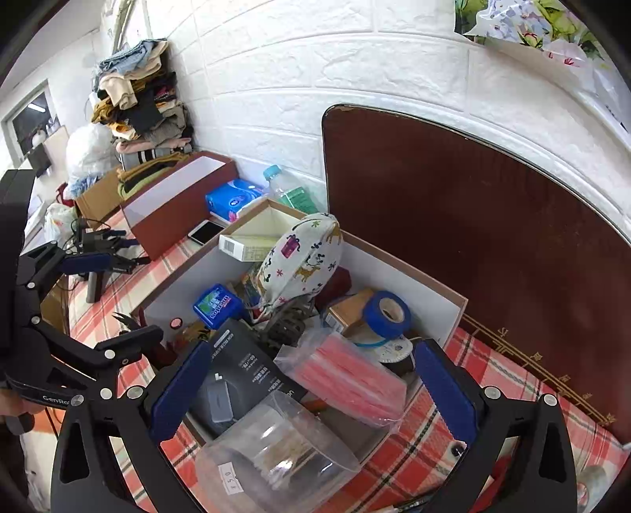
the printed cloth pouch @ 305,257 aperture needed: 6.8 centimeters
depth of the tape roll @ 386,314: 26.6 centimeters
